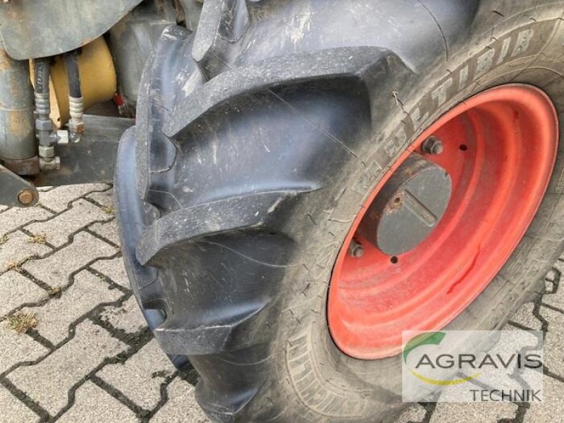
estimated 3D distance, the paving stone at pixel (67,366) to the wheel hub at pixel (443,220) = 3 ft
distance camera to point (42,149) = 5 ft
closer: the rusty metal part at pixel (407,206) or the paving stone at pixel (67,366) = the rusty metal part
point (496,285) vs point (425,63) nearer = point (425,63)
